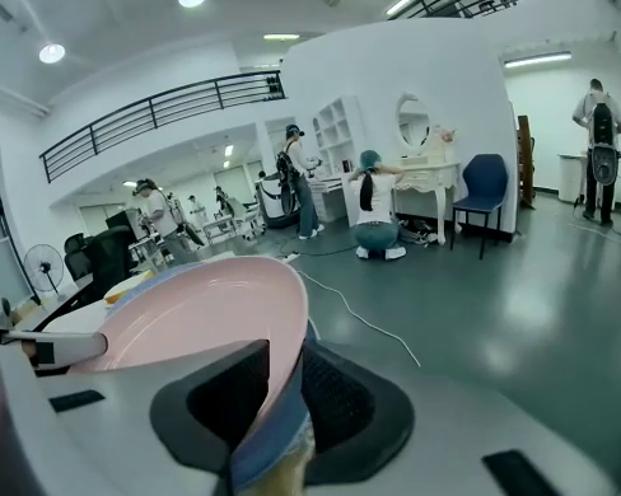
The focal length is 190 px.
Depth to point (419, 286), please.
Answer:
1.31 m
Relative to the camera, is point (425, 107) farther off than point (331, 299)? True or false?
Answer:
true
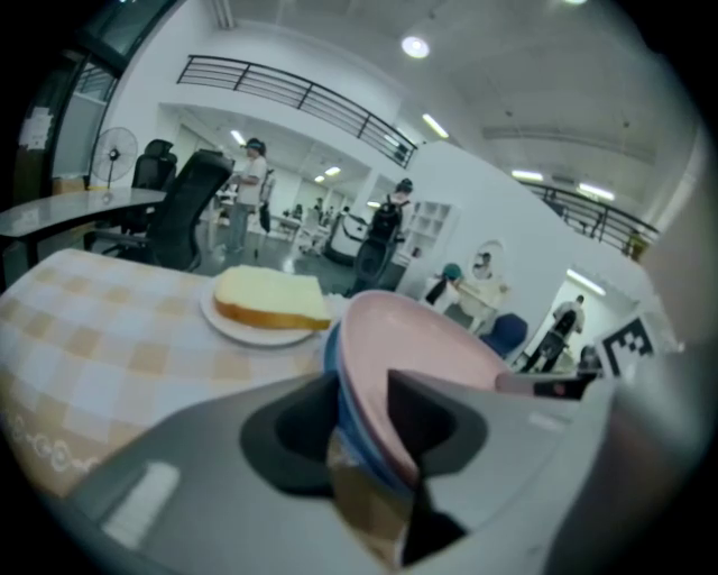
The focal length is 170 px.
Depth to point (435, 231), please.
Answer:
2.75 m
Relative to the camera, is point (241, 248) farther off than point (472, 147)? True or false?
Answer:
false
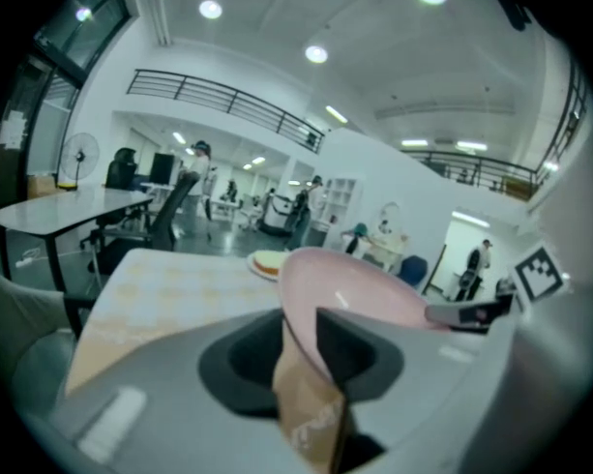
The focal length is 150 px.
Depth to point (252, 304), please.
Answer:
0.25 m
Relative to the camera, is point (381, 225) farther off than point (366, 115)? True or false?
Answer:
false
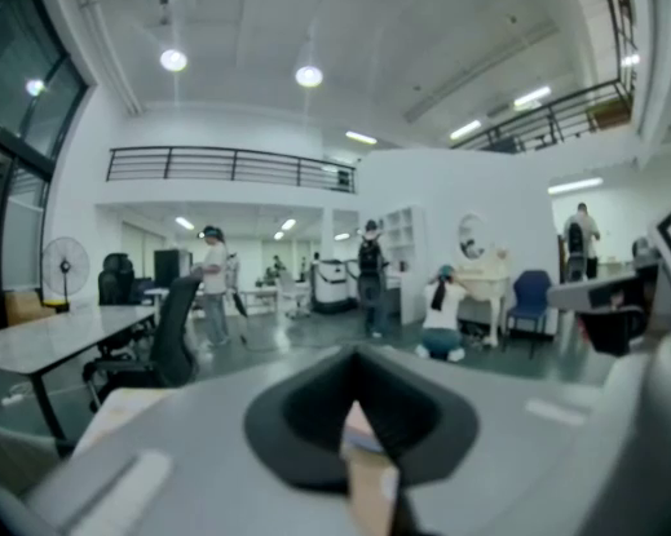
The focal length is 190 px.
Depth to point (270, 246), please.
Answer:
6.68 m
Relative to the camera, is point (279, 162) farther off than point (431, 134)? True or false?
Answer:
false
